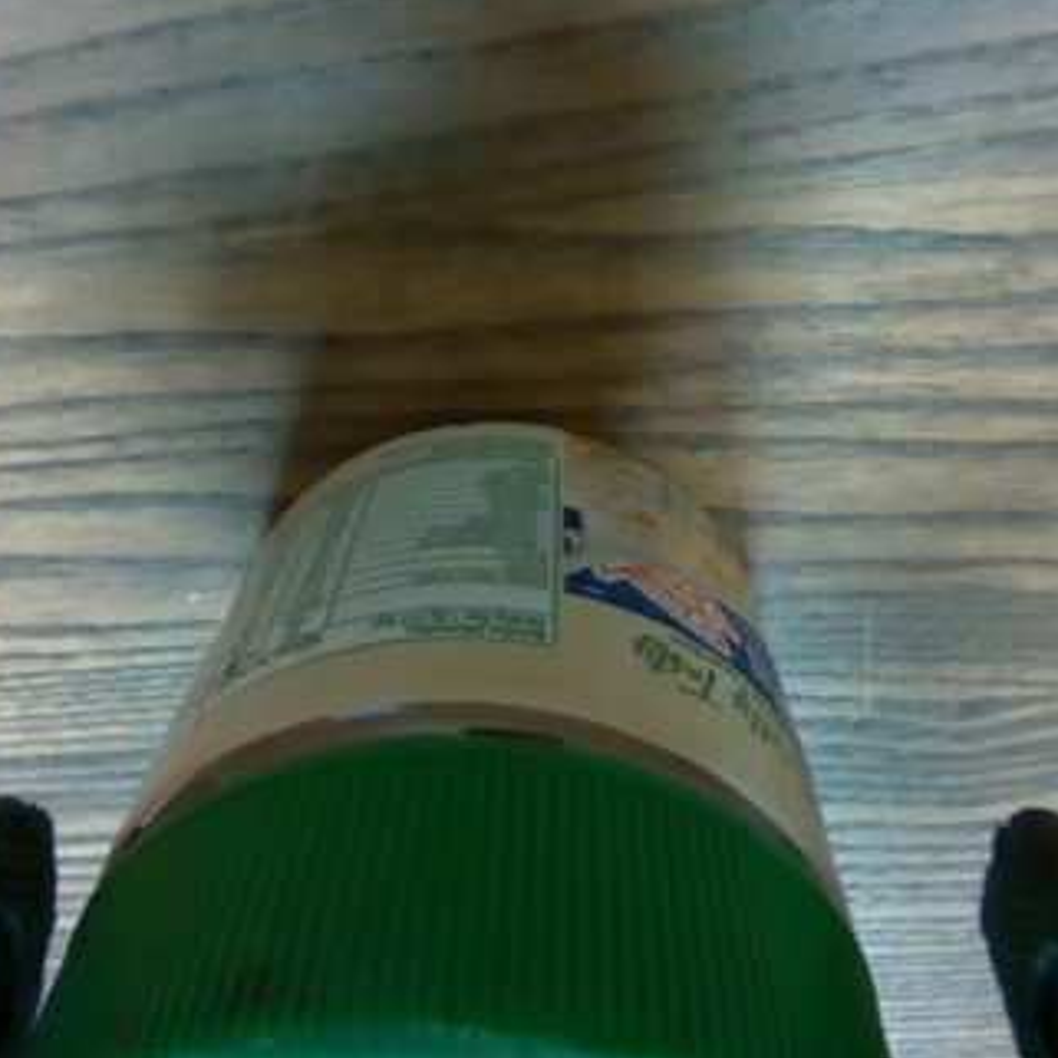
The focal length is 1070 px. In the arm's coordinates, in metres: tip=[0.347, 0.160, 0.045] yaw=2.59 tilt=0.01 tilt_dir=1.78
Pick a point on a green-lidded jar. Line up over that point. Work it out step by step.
Green-lidded jar: pixel (489, 706)
Going straight down, the gripper lands at: (526, 568)
Gap right in the image ≈ -0.004 m
Gap up in the image ≈ 0.021 m, after correcting for the viewing angle (in raw pixels, the point is below the landing spot)
Image right, in the arm's axes = (cos(yaw), sin(yaw)) = (cos(2.59), sin(2.59)) = (-0.852, 0.524)
Image up, in the arm's axes = (-sin(yaw), cos(yaw)) = (-0.524, -0.852)
Move = gap right × image right + gap up × image up = -0.004 × (-0.852, 0.524) + 0.021 × (-0.524, -0.852) = (-0.008, -0.020) m
Goal = tip + move = (0.347, 0.160) + (-0.008, -0.020) = (0.339, 0.140) m
Distance to move = √((-0.008)² + (-0.020)²) = 0.022 m
Lined up to begin with (within 0.02 m)? 0.022 ≥ 0.02, so no
